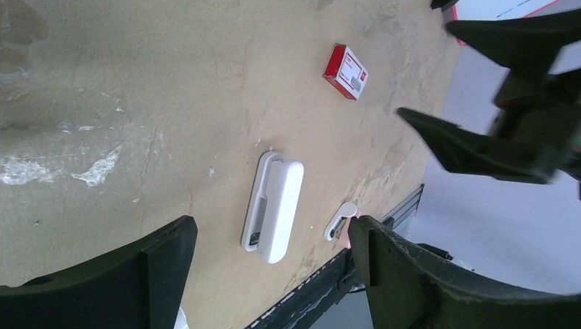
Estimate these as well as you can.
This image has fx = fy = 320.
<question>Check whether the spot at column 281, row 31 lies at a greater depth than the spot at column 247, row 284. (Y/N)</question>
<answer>N</answer>
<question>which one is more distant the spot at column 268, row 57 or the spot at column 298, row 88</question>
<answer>The spot at column 298, row 88, I'd say.</answer>
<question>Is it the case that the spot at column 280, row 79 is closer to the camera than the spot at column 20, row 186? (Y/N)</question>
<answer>N</answer>
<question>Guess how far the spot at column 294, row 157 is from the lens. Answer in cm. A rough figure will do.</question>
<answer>About 35 cm from the camera.</answer>
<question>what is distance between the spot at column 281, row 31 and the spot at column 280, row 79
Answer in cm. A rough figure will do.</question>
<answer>About 4 cm.</answer>
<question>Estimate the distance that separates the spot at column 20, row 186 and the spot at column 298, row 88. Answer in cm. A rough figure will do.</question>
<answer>About 23 cm.</answer>
